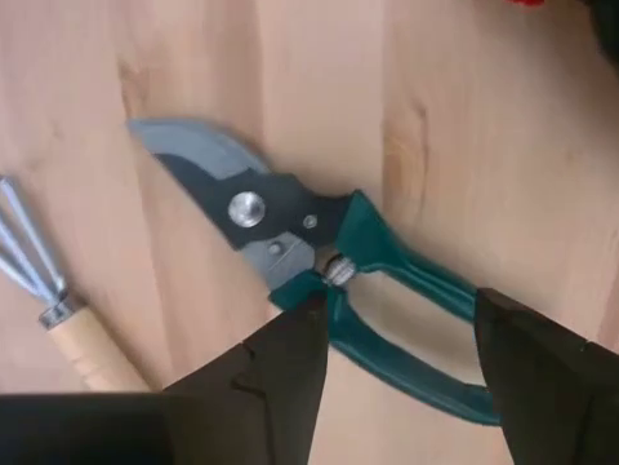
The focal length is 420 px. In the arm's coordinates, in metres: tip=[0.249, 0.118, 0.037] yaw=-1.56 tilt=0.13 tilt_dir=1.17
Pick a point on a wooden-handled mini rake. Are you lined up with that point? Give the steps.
Wooden-handled mini rake: at (34, 277)
Where the gripper would land: (408, 258)
Error right in the image ≈ -0.151 m
Error up in the image ≈ -0.016 m
Image right, in the arm's axes = (cos(yaw), sin(yaw)) = (cos(-1.56), sin(-1.56)) = (0.011, -1.000)
Image up, in the arm's axes = (-sin(yaw), cos(yaw)) = (1.000, 0.011)
Move = error right * image right + error up * image up = -0.151 * (0.011, -1.000) + (-0.016) * (1.000, 0.011) = (-0.018, 0.151) m
New position = tip + move = (0.249, 0.118) + (-0.018, 0.151) = (0.231, 0.269) m
Distance to move = sqrt((-0.018)^2 + 0.151^2) = 0.152 m
Lined up (within 0.02 m)? 0.152 >= 0.02, so no
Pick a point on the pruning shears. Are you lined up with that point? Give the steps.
Pruning shears: at (332, 277)
Where the gripper would land: (408, 258)
Error right in the image ≈ -0.026 m
Error up in the image ≈ -0.006 m
Image right, in the arm's axes = (cos(yaw), sin(yaw)) = (cos(-1.56), sin(-1.56)) = (0.011, -1.000)
Image up, in the arm's axes = (-sin(yaw), cos(yaw)) = (1.000, 0.011)
Move = error right * image right + error up * image up = -0.026 * (0.011, -1.000) + (-0.006) * (1.000, 0.011) = (-0.006, 0.026) m
New position = tip + move = (0.249, 0.118) + (-0.006, 0.026) = (0.243, 0.144) m
Distance to move = sqrt((-0.006)^2 + 0.026^2) = 0.027 m
Lined up (within 0.02 m)? 0.027 >= 0.02, so no
